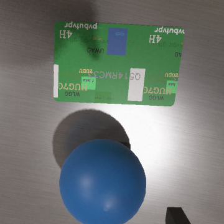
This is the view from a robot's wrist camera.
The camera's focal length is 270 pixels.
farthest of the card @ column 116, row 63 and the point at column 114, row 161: the card @ column 116, row 63
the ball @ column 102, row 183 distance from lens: 150 mm
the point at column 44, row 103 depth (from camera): 188 mm
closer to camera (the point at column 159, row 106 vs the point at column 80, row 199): the point at column 80, row 199
